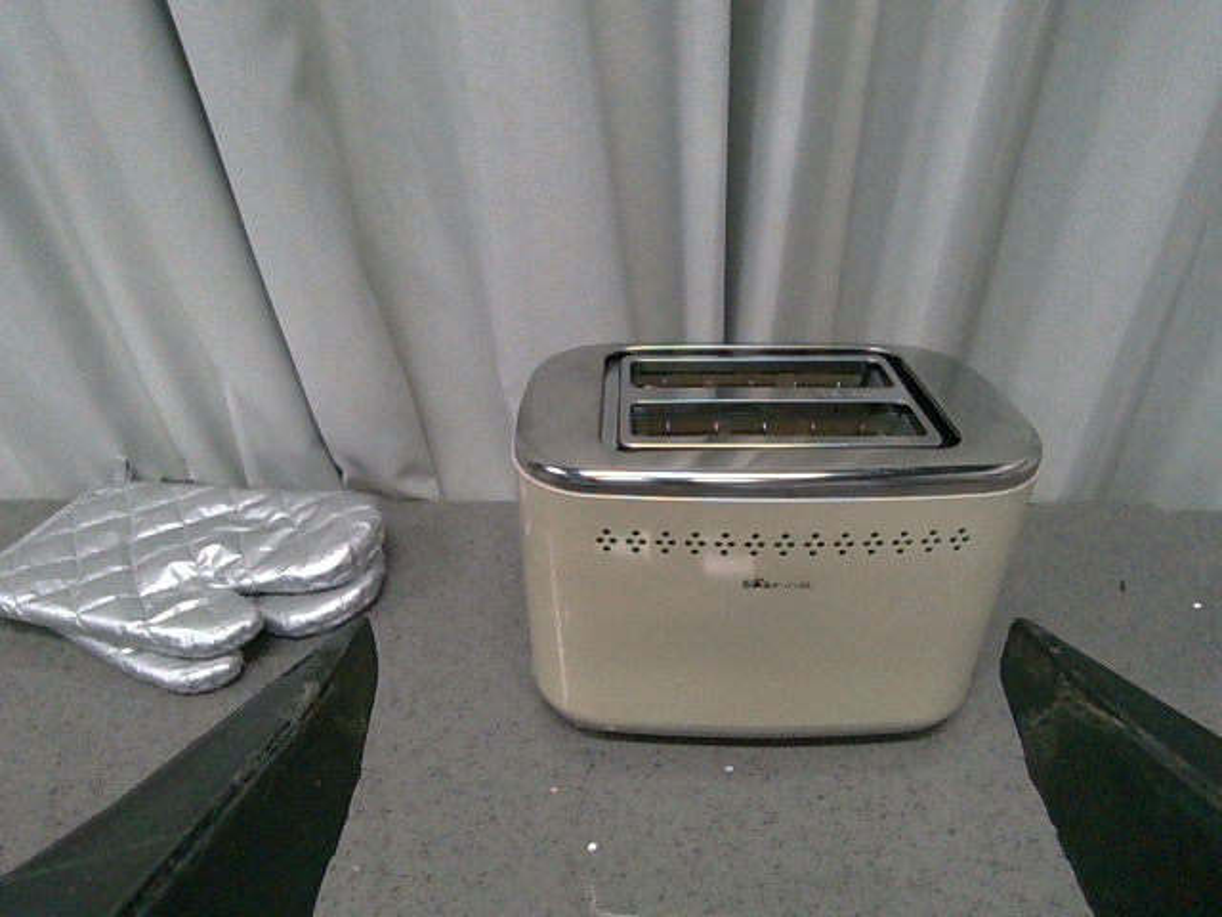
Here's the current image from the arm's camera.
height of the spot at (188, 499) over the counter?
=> It's 4.1 cm up.
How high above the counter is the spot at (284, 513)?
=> Its height is 4.2 cm.
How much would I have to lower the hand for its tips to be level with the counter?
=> The drop is 28.1 cm.
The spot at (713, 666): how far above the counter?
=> Its height is 6.8 cm.
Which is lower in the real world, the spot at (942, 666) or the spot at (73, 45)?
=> It's the spot at (942, 666).
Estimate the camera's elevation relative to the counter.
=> The camera is at 35.2 cm.
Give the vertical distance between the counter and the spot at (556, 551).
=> It's 13.4 cm up.
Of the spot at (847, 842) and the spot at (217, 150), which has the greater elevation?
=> The spot at (217, 150) is higher.
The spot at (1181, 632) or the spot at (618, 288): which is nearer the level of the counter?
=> The spot at (1181, 632) is lower.
